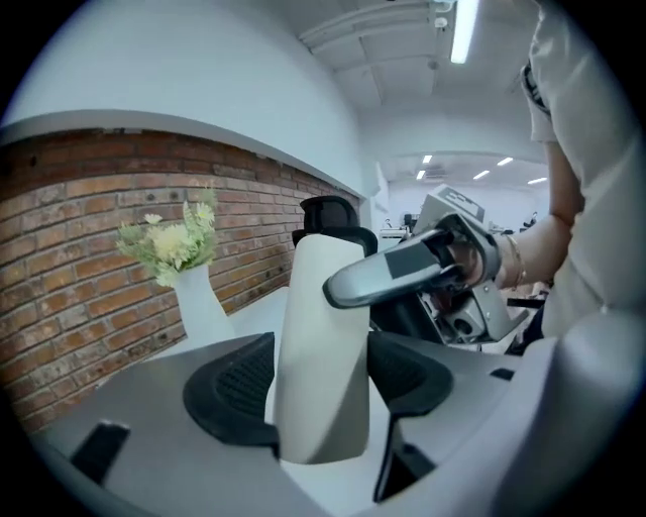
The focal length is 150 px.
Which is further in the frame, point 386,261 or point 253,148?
point 253,148

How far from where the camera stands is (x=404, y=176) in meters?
4.95

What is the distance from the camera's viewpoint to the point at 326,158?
1.14m

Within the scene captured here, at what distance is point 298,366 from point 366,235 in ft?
1.80

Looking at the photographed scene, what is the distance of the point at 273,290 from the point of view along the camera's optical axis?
0.85 metres

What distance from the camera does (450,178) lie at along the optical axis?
428.0cm

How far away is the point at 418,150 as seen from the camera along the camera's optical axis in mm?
1872

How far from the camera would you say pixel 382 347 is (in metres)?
0.07

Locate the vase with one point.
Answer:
(193, 294)

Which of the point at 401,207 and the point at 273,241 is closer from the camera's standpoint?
the point at 273,241

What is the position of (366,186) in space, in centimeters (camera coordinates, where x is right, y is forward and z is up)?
(73.4, 235.5, 119.7)

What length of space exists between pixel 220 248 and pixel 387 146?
9.136ft

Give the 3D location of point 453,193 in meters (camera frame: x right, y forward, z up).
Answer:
(0.138, 0.124, 0.068)

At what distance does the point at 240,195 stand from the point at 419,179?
20.948 feet

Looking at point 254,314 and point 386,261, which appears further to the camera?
point 254,314

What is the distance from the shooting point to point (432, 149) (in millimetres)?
1772

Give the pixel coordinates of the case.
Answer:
(321, 344)

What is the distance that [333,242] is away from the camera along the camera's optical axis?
12.0cm

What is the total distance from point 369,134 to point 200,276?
3069mm
